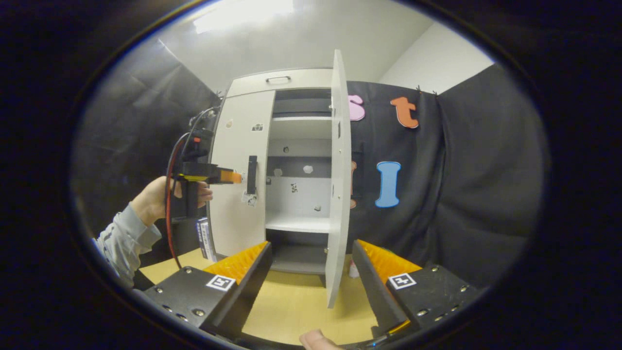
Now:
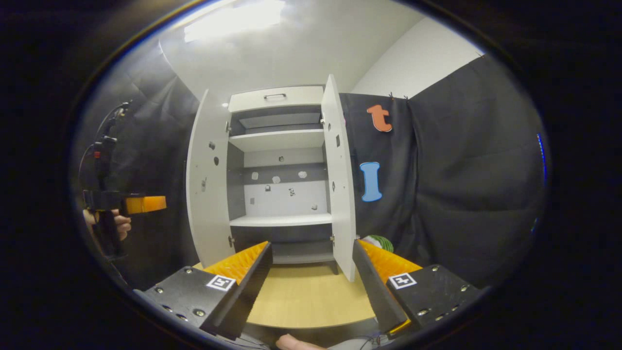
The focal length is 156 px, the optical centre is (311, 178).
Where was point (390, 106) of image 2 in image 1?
[417, 100]
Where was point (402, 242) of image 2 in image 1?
[412, 256]
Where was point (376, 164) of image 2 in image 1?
[396, 165]
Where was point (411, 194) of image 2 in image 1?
[431, 203]
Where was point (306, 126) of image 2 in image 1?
[317, 113]
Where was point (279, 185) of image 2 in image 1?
[280, 179]
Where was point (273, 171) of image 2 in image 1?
[276, 163]
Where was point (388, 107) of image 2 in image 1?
[415, 101]
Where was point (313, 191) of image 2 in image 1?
[318, 190]
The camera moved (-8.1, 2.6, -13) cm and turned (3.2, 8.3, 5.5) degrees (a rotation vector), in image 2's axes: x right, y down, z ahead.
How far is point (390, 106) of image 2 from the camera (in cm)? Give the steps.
Match in image 1: (417, 100)
Lens distortion: too large to triangulate
Depth by eye ≈ 103.3 cm
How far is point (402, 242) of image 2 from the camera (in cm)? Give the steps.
Match in image 1: (412, 256)
Lens distortion: too large to triangulate
Depth by eye ≈ 102.1 cm
